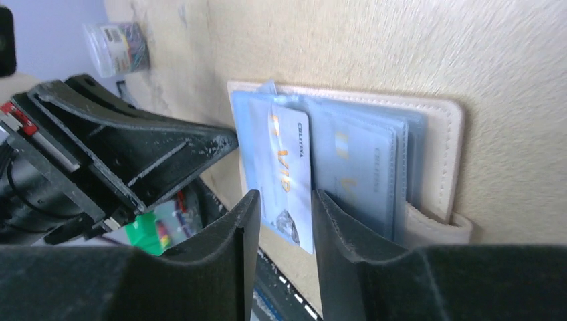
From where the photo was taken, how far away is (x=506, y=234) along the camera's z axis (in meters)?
0.092

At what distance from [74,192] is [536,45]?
0.229 m

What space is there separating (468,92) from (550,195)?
0.036m

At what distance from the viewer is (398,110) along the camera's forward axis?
0.353 ft

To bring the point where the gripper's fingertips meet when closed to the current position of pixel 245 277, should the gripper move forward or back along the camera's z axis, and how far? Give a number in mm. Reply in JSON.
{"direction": "back", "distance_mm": 50}

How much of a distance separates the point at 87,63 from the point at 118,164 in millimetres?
457

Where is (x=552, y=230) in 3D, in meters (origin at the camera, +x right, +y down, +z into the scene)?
(0.076, 0.019, 0.082)

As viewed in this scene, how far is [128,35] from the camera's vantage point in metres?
0.330

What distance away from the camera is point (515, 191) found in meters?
0.086

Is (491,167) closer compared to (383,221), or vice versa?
(491,167)

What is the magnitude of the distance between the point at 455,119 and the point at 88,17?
61.3 cm

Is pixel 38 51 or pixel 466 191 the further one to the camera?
pixel 38 51

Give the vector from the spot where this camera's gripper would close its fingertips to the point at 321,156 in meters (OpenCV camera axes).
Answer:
(0.017, -0.019, -0.007)

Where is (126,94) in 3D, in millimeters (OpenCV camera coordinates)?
(-312, -136, 553)

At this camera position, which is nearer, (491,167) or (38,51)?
(491,167)

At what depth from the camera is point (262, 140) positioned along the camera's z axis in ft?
0.583

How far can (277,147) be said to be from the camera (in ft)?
0.544

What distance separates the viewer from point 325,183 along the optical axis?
0.146 meters

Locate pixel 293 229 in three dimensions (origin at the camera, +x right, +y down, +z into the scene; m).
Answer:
(0.003, 0.039, 0.179)

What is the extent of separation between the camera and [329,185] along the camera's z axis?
144 millimetres

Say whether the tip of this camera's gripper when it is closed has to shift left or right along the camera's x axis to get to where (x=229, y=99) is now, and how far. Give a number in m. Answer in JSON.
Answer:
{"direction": "left", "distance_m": 0.043}

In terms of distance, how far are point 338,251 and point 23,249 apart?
0.062 meters

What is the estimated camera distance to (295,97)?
0.487ft

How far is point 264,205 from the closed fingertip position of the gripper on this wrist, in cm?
5.4

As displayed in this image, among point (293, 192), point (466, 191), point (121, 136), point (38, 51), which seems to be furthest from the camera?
point (38, 51)

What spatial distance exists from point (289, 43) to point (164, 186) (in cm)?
13.6

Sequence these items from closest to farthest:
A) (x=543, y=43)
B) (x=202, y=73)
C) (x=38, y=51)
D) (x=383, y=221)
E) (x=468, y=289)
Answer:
1. (x=468, y=289)
2. (x=543, y=43)
3. (x=383, y=221)
4. (x=202, y=73)
5. (x=38, y=51)
